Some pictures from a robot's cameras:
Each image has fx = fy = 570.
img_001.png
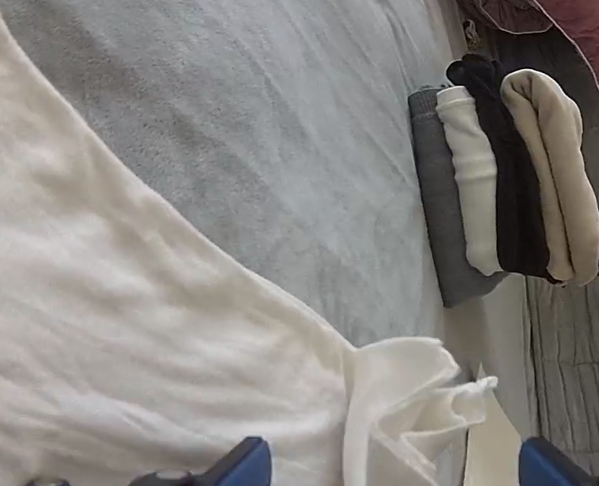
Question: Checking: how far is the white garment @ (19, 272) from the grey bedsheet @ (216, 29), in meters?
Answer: approx. 0.133m

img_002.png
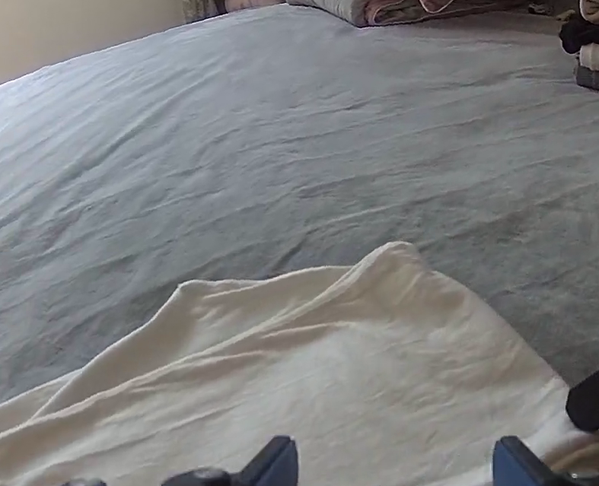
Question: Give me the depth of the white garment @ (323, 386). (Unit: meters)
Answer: approx. 0.231m

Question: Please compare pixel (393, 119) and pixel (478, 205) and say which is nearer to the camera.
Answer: pixel (478, 205)

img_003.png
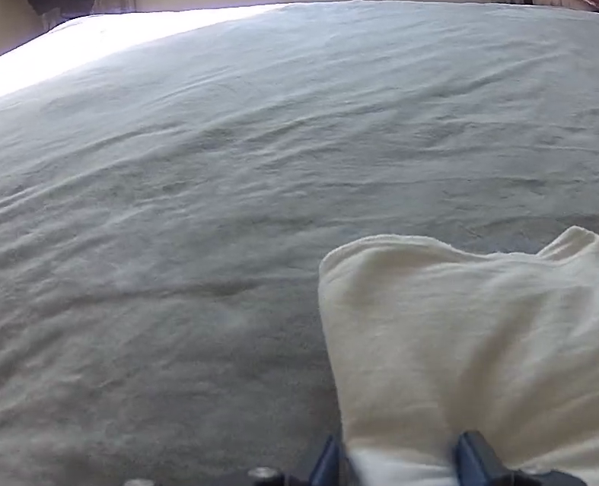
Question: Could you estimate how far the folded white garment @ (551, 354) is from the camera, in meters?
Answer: approx. 0.165m

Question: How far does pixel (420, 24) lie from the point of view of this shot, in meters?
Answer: approx. 0.992m

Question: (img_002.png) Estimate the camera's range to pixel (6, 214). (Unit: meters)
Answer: approx. 0.484m

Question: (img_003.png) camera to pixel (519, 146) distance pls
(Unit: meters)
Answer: approx. 0.400m

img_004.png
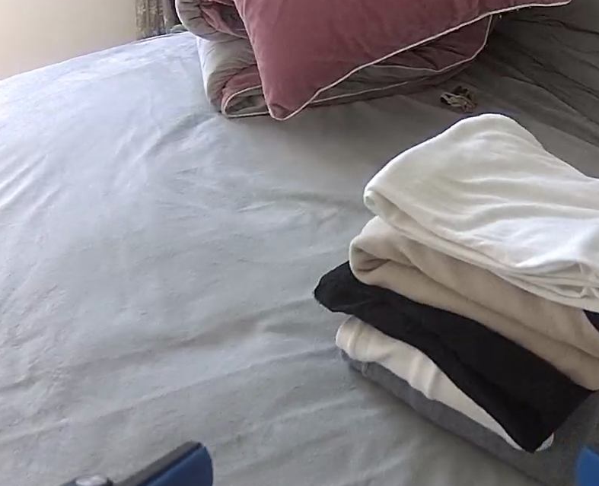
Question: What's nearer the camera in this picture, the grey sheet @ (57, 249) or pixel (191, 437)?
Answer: pixel (191, 437)

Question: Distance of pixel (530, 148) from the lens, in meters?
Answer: approx. 0.372m

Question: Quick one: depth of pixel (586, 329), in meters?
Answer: approx. 0.263m

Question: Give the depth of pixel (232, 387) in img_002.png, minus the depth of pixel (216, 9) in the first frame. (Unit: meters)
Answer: 0.033m

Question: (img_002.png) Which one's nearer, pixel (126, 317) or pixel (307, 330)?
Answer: pixel (307, 330)

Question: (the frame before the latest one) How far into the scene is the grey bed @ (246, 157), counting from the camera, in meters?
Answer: approx. 0.404m

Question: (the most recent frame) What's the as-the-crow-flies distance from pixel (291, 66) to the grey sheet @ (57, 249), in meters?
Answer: approx. 0.355m

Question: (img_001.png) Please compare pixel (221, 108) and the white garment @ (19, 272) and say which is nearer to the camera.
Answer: the white garment @ (19, 272)

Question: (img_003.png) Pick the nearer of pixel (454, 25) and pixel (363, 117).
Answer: pixel (363, 117)

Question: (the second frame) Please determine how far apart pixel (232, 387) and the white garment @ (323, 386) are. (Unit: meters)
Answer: approx. 0.041m

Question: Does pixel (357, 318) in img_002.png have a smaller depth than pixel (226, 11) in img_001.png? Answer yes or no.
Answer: no

